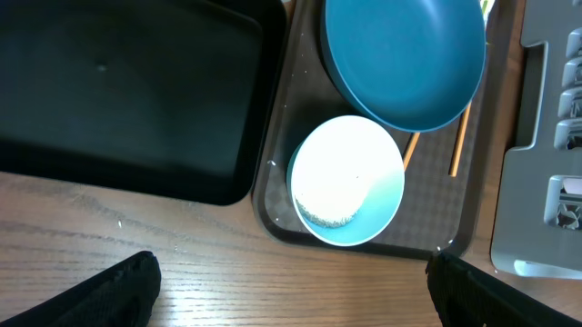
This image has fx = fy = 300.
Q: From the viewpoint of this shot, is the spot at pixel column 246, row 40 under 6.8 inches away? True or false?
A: False
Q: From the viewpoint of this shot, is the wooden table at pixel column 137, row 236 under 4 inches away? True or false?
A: False
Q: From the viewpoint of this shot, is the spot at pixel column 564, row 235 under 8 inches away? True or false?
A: False
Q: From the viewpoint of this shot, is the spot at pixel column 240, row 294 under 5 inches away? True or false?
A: False
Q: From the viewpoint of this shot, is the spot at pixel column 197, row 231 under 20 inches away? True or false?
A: True
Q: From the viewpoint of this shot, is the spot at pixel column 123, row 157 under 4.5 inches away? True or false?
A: False
